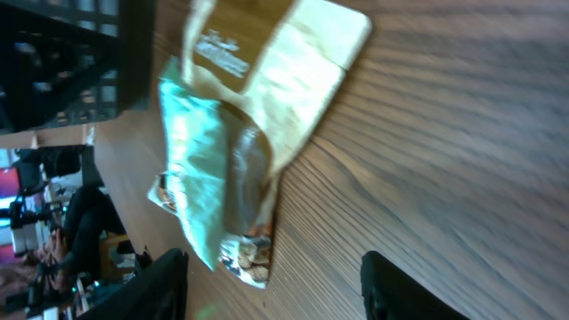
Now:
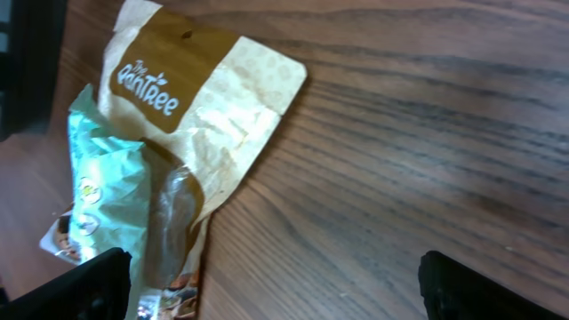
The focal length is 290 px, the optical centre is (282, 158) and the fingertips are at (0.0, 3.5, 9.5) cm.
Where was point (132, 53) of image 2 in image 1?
[208, 25]
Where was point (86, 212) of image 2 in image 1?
[178, 162]
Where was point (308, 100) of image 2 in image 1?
[372, 51]
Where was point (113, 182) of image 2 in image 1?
[196, 136]
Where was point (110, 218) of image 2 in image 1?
[196, 168]
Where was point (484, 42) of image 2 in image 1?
out of view
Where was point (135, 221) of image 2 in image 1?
[216, 173]
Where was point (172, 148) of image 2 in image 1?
[244, 108]
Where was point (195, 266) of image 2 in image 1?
[267, 218]
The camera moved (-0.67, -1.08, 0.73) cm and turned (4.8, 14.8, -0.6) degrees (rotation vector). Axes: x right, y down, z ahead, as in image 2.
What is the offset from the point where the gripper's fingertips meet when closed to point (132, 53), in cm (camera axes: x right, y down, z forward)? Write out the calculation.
Same point in image 1: (208, 25)
Lens distortion: small
Corrected for the turn = (208, 25) rotated by (-4.8, -14.8, 0.6) degrees = (126, 40)
Disparity in y = 40 − 53 = -13 px
Pixels from centre = 40 − 158 = -118 px
Depth = (focal length × move down − pixels from centre × move ahead) ÷ disparity = (290 × (-1.08) − (-118) × 0.73) ÷ (-13) = (-313.2 − (-86.14)) ÷ (-13) = -227.06 ÷ (-13) = 17.5 cm
Right of the camera ≈ -9.2 cm
Down from the camera ≈ -6.4 cm
From the fingertips = (right, down, depth) − fingertips = (-9.2, -6.4, 17.5) − (0.0, 3.5, 9.5) = (-9.2, -9.9, 8.0) cm
Between the fingers? no
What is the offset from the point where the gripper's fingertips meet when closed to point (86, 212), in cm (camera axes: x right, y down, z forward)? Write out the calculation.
Same point in image 1: (178, 162)
Lens distortion: small
Corrected for the turn = (178, 162) rotated by (-4.8, -14.8, 0.6) degrees = (81, 187)
Disparity in y = 187 − 212 = -25 px
Pixels from centre = 187 − 158 = 29 px
Depth = (focal length × move down − pixels from centre × move ahead) ÷ disparity = (290 × (-1.08) − 29 × 0.73) ÷ (-25) = (-313.2 − 21.17) ÷ (-25) = -334.37 ÷ (-25) = 13.4 cm
Right of the camera = (x − centre x) × depth ÷ focal length = (86 − 282) × 13.4 ÷ 290 = -9.1 cm
Down from the camera = (y − centre y) × depth ÷ focal length = (212 − 158) × 13.4 ÷ 290 = 2.5 cm
From the fingertips = (right, down, depth) − fingertips = (-9.1, 2.5, 13.4) − (0.0, 3.5, 9.5) = (-9.1, -1.0, 3.9) cm
Between the fingers? no
